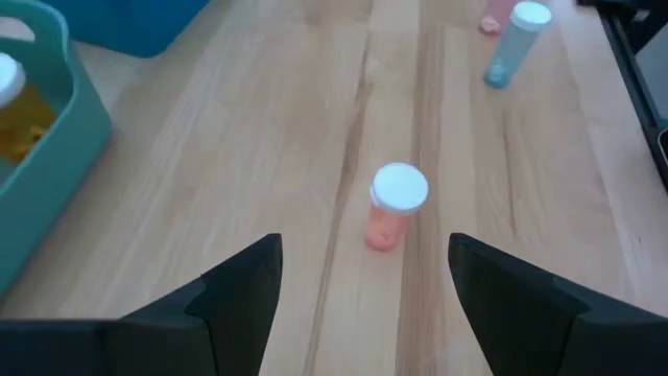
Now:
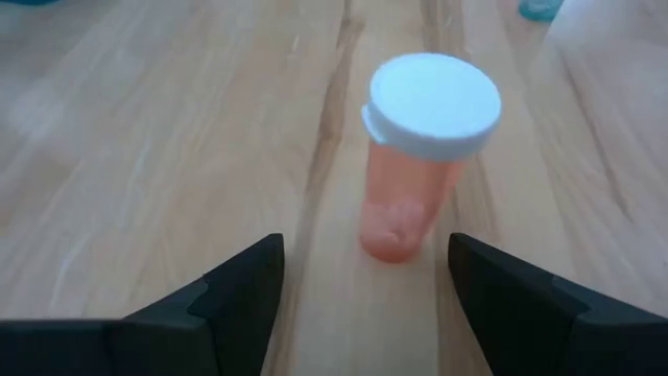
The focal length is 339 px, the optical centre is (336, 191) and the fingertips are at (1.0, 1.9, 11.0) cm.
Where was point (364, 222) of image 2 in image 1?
[366, 230]
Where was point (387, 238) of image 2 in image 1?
[379, 239]
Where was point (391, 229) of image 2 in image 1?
[381, 234]
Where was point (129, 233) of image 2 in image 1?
[238, 229]
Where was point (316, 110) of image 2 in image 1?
[341, 153]
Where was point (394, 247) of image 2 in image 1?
[383, 243]
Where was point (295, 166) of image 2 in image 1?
[327, 193]
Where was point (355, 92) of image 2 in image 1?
[366, 138]
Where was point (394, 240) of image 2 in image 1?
[382, 240]
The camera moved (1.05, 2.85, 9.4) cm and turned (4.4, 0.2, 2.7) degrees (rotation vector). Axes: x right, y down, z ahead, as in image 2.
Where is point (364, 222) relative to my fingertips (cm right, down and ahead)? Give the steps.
In image 1: (366, 230)
Lens distortion: small
Corrected for the turn = (366, 230) rotated by (-4.4, -0.2, -2.7) degrees = (368, 255)
Shift in y = 255 - 222 = 33 px
Pixels from centre = 255 - 191 = 64 px
Depth = (focal length * move down - pixels from centre * move ahead) / shift = (339 * 2.85 - 64 * 9.4) / 33 = (966.15 - 601.6) / 33 = 364.55 / 33 = 11.0 cm
Right of the camera = (x - centre x) * depth / focal length = (364 - 336) * 11.0 / 339 = 0.9 cm
Down from the camera = (y - centre y) * depth / focal length = (222 - 191) * 11.0 / 339 = 1.0 cm
Offset = (right, down, depth) - fingertips = (0.9, 1.0, 11.0) - (1.0, 1.9, 11.0) = (-0.1, -0.9, 0.0) cm
Between the fingers? yes
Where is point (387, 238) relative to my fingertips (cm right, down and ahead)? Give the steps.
In image 1: (379, 239)
Lens distortion: small
Corrected for the turn = (379, 239) rotated by (-4.4, -0.2, -2.7) degrees = (381, 264)
Shift in y = 264 - 238 = 26 px
Pixels from centre = 264 - 191 = 73 px
Depth = (focal length * move down - pixels from centre * move ahead) / shift = (339 * 2.85 - 73 * 9.4) / 26 = (966.15 - 686.2) / 26 = 279.95 / 26 = 10.8 cm
Right of the camera = (x - centre x) * depth / focal length = (387 - 336) * 10.8 / 339 = 1.6 cm
Down from the camera = (y - centre y) * depth / focal length = (238 - 191) * 10.8 / 339 = 1.5 cm
Offset = (right, down, depth) - fingertips = (1.6, 1.5, 10.8) - (1.0, 1.9, 11.0) = (0.6, -0.4, -0.2) cm
Between the fingers? yes
